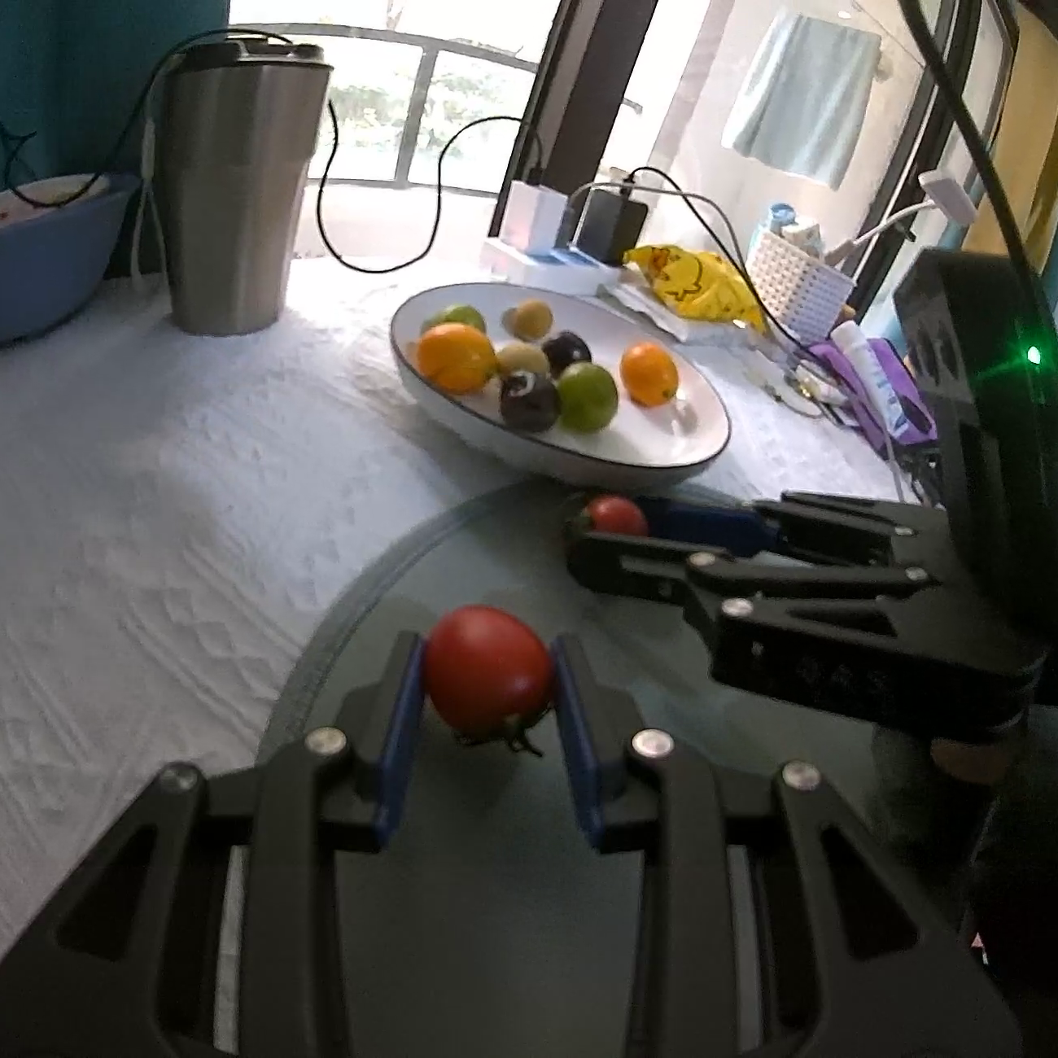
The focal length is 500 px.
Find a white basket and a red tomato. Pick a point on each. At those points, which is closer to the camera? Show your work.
White basket: at (802, 277), depth ≈ 38.7 cm
Red tomato: at (488, 668), depth ≈ 10.4 cm
Comparison: 10.4 < 38.7
Closer to the camera: red tomato
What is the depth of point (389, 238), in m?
1.591
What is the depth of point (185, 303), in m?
0.215
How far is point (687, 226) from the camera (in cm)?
191.4
